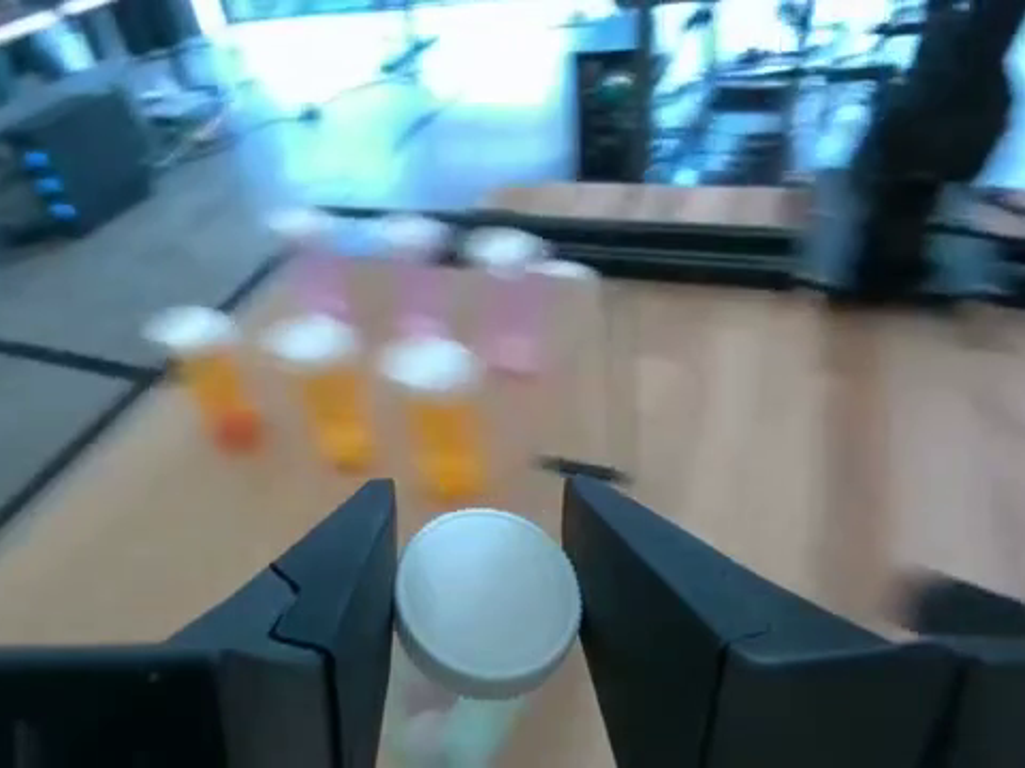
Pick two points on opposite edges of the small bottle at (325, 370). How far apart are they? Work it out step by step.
Real span ~ 6.3 cm
Edge pixels: (298, 319), (371, 454)
Apparent span = sqrt((371 - 298)**2 + (454 - 319)**2) = 153 px
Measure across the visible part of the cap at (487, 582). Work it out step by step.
Real span ~ 2.8 cm
Edge pixels: (487, 508), (487, 698)
Apparent span = 698 - 508 = 190 px
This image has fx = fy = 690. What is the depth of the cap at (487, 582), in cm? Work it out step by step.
Distance = focal length * real span / apparent span = 690 * 2.8 / 190 = 10.2 cm
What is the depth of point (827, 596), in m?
0.360
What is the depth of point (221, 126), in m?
3.780
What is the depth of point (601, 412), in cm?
49.7
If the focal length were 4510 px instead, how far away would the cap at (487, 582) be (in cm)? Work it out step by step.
Distance = focal length * real span / apparent span = 4510 * 2.8 / 190 = 66.5 cm
